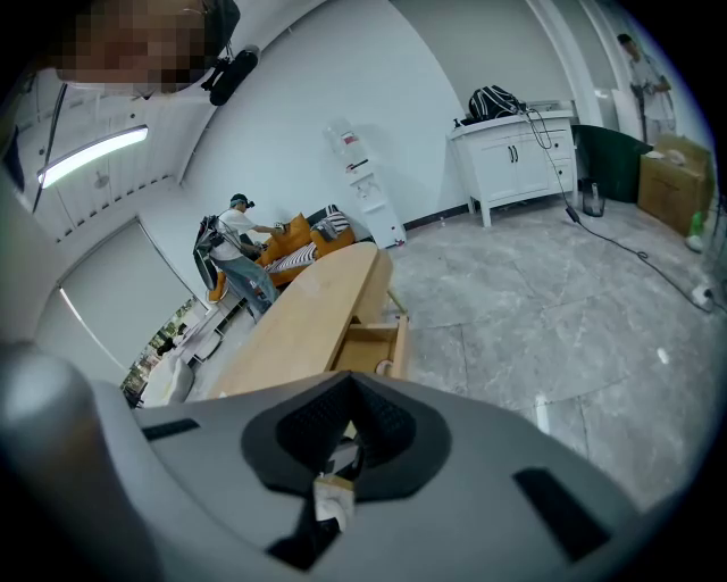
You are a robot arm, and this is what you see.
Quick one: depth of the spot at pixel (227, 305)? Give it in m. 2.648m
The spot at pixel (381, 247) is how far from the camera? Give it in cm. 169.7cm
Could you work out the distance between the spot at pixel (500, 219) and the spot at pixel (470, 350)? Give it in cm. 123.5cm
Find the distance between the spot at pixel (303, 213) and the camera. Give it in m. 2.003m
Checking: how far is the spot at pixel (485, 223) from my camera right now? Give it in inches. 44.9in
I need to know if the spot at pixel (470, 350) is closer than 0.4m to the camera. no
